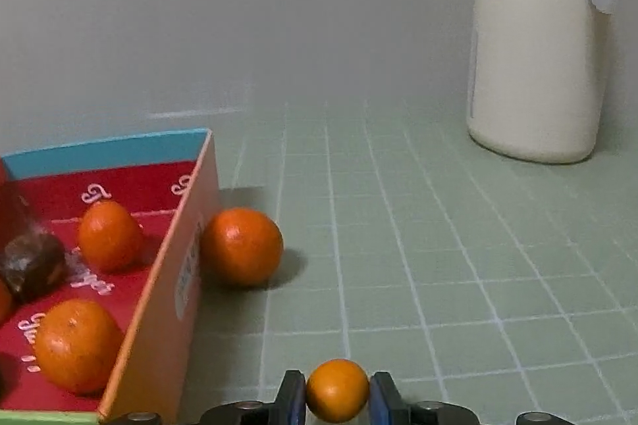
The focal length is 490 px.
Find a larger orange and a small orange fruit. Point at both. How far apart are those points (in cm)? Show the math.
Larger orange: at (241, 246), depth ≈ 23.3 cm
Small orange fruit: at (337, 391), depth ≈ 13.8 cm
Gap in the image plane ≈ 6.4 cm
Depth gap = 23.3 - 13.8 = 9.5 cm
Straight-line distance = √(gap in the image plane² + depth gap²) = √(6.4² + 9.5²) = 11.5 cm
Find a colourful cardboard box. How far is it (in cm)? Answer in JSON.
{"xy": [155, 338], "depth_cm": 15.7}
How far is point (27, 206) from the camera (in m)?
0.31
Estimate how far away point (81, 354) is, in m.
0.17
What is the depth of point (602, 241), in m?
0.29
